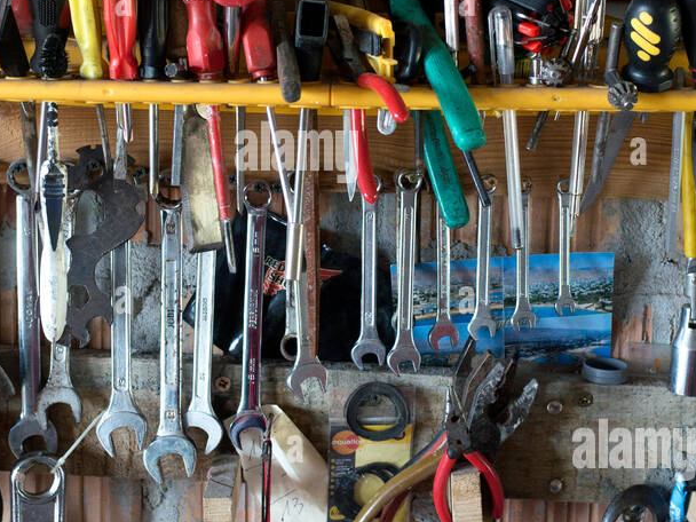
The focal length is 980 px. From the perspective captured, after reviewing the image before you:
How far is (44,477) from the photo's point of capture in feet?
3.26

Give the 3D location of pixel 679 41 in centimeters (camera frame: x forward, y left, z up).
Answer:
(76, -25, 17)

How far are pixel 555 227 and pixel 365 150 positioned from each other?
29cm

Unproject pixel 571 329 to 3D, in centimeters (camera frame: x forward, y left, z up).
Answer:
(99, -22, -7)

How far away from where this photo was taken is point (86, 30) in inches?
29.1

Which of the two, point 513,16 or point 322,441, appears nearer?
point 513,16

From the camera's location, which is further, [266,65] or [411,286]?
[411,286]

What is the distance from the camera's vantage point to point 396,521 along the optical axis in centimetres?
103

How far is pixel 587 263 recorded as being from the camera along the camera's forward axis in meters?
0.99

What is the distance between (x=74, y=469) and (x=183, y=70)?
446mm

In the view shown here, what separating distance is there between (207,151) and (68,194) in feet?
0.46

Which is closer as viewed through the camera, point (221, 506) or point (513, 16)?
point (513, 16)

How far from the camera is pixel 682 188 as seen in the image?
88cm

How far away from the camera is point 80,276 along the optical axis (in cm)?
93

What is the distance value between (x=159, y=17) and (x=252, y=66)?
84 mm

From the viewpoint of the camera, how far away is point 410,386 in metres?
0.97

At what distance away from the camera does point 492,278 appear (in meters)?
0.98

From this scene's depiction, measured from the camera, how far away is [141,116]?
931mm

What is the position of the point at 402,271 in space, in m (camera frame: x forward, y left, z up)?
(0.94, -0.05, -0.01)

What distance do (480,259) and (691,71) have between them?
264 millimetres

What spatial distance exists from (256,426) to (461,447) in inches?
7.8
